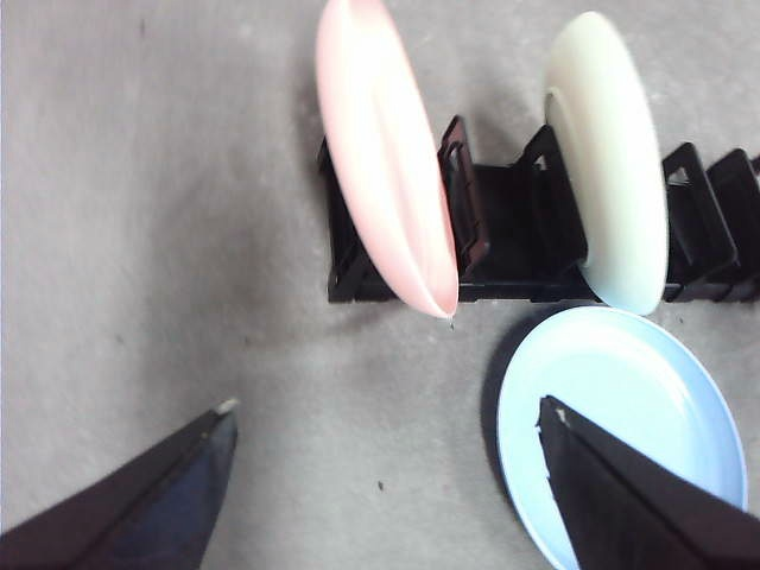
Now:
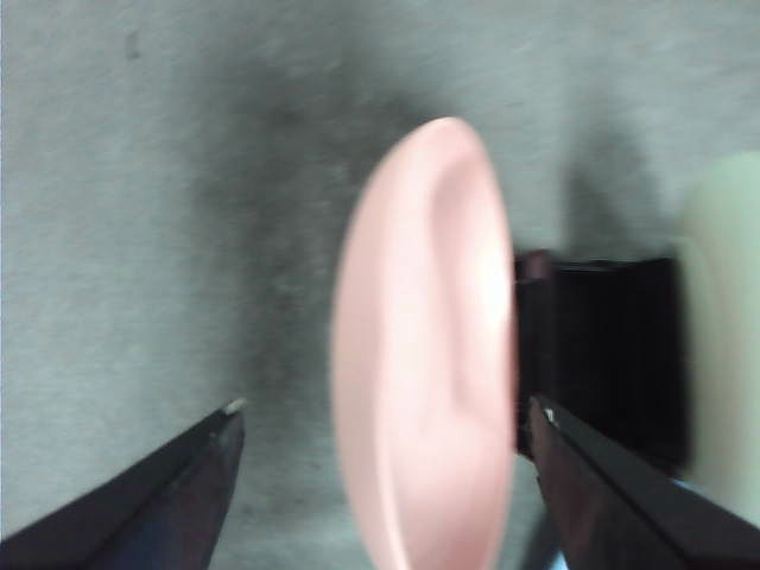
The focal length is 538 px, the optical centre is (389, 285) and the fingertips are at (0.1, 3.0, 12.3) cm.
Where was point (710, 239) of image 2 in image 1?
[567, 80]
